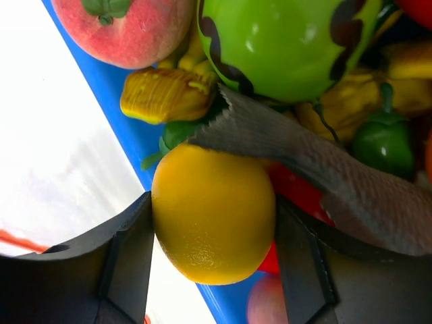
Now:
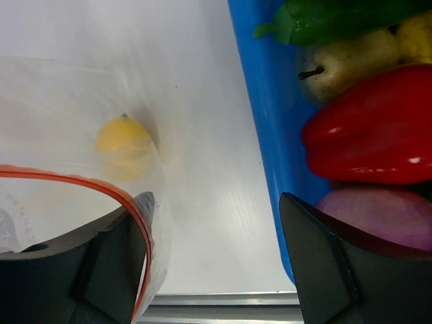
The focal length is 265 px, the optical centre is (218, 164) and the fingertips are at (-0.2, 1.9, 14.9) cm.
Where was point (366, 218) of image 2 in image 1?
[274, 319]
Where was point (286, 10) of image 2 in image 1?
[163, 142]
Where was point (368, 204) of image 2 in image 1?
[277, 302]
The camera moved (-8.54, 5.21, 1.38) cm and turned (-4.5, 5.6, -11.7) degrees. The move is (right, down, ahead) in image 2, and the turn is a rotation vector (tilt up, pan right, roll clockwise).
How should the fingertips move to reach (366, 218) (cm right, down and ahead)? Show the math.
In image 1: (274, 319)
Lens distortion: small
With the camera's turn undone = (274, 319) rotated by (4.5, -5.6, 11.7) degrees = (217, 296)
Parallax in x = 217 - 366 = -149 px
Pixels from centre = 217 - 218 = -1 px
Depth = (focal length · move right - pixels from centre · move ahead) / parallax = (265 · (-8.54) - (-1) · 1.38) / (-149) = (-2263.1 - (-1.38)) / (-149) = -2261.72 / (-149) = 15.2 cm
Right of the camera = (x - centre x) · depth / focal length = (366 - 218) · 15.2 / 265 = 8.5 cm
Down from the camera = (y - centre y) · depth / focal length = (218 - 164) · 15.2 / 265 = 3.1 cm
From the fingertips = (right, down, depth) - fingertips = (8.5, 3.1, 15.2) - (-0.2, 1.9, 14.9) = (8.7, 1.2, 0.3) cm
Between the fingers? no
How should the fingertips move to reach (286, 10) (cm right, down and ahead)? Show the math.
In image 1: (163, 142)
Lens distortion: small
With the camera's turn undone = (163, 142) rotated by (4.5, -5.6, 11.7) degrees = (143, 106)
Parallax in x = 143 - 286 = -143 px
Pixels from centre = 143 - 218 = -75 px
Depth = (focal length · move right - pixels from centre · move ahead) / parallax = (265 · (-8.54) - (-75) · 1.38) / (-143) = (-2263.1 - (-103.5)) / (-143) = -2159.6 / (-143) = 15.1 cm
Right of the camera = (x - centre x) · depth / focal length = (286 - 218) · 15.1 / 265 = 3.9 cm
Down from the camera = (y - centre y) · depth / focal length = (10 - 164) · 15.1 / 265 = -8.8 cm
From the fingertips = (right, down, depth) - fingertips = (3.9, -8.8, 15.1) - (-0.2, 1.9, 14.9) = (4.1, -10.7, 0.2) cm
Between the fingers? no
